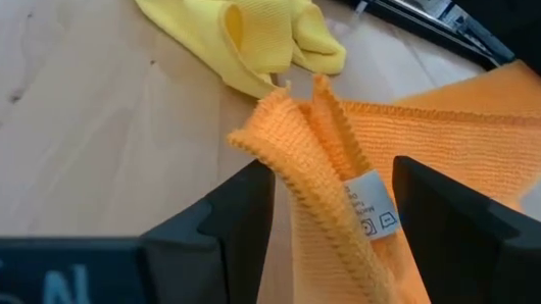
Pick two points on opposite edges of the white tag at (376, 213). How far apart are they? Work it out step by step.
Actual size ≈ 2.1 cm
Edges: (360, 176), (387, 235)
Apparent size = √((387 - 360)² + (235 - 176)²) = 65 px
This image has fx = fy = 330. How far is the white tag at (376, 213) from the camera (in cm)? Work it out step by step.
Depth = focal length × actual size / apparent size = 330 × 2.1 / 65 = 10.7 cm
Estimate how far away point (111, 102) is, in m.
0.177
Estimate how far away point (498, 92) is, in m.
0.156
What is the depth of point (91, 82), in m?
0.180
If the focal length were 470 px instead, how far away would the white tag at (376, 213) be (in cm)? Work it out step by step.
Depth = focal length × actual size / apparent size = 470 × 2.1 / 65 = 15.2 cm
